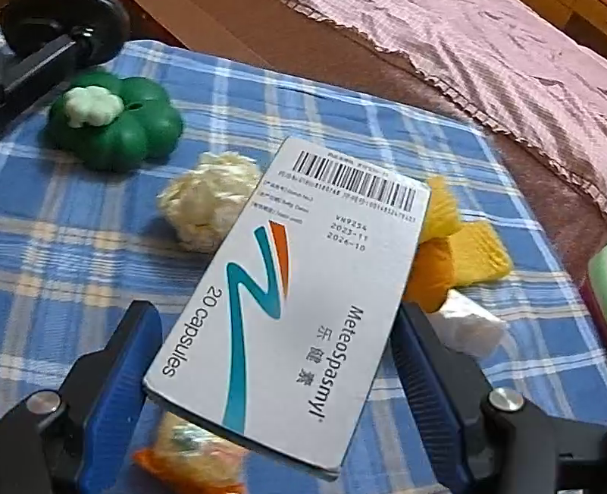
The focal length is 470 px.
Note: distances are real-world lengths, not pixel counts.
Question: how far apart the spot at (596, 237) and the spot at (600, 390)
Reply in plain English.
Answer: Measured in 3D, the distance from the spot at (596, 237) to the spot at (600, 390) is 23.3 in.

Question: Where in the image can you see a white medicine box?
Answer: (287, 296)

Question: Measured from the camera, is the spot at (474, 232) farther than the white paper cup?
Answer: I can't spot any white paper cup.

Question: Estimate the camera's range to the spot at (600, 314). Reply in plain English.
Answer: The spot at (600, 314) lies at roughly 13.9 in from the camera.

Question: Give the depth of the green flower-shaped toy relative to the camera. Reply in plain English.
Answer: Seen from the camera, the green flower-shaped toy lies at a depth of 10.8 in.

